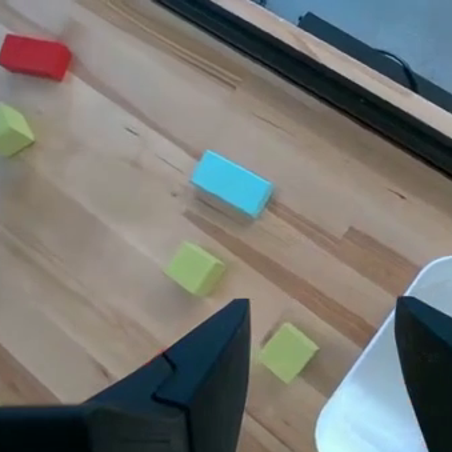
**On the horizontal interval spanning the centers of the red block @ (36, 58) and the light blue cube @ (220, 179), which end, right or left, is the red block @ (36, 58) at?**
left

**If I tell someone standing where the camera is to look left of the red block @ (36, 58) to find the light blue cube @ (220, 179), is that correct advice?**
no

**If you swept your eyes down from the top edge of the picture, which of the light blue cube @ (220, 179) or the red block @ (36, 58) would you come to first?**
the red block

